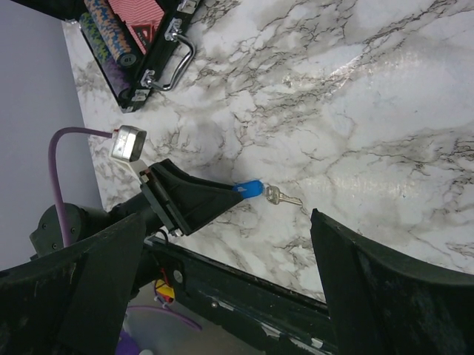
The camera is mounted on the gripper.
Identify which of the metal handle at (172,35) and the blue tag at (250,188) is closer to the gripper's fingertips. The blue tag.
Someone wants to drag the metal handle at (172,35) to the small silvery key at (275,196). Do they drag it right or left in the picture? Right.
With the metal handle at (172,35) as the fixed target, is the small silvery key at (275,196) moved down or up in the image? Up.
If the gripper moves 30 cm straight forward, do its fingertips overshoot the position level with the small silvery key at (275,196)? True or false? True.
